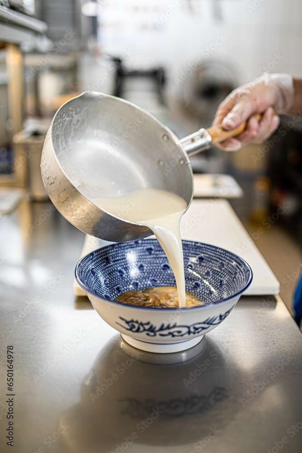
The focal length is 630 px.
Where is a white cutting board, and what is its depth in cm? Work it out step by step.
Location: (214, 233)
Edge pixels: (88, 234), (256, 247)
Apparent size = √((256 − 88)² + (247 − 234)²) = 169 px
Actual size ≈ 26.4 cm
Depth = focal length × actual size ÷ apparent size = 630 × 26.4 ÷ 169 = 98.4 cm
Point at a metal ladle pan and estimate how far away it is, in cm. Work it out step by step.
Location: (115, 160)
Edge pixels: (42, 173), (243, 129)
Apparent size = √((243 − 42)² + (173 − 129)²) = 206 px
Actual size ≈ 26.2 cm
Depth = focal length × actual size ÷ apparent size = 630 × 26.2 ÷ 206 = 80.1 cm
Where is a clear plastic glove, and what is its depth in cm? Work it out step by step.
Location: (252, 105)
Edge pixels: (219, 146), (290, 76)
Apparent size = √((290 − 219)² + (146 − 76)²) = 100 px
Actual size ≈ 15.6 cm
Depth = focal length × actual size ÷ apparent size = 630 × 15.6 ÷ 100 = 98.3 cm
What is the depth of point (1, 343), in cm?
68.8
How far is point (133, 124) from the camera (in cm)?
81.3
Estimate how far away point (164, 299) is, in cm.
73.6
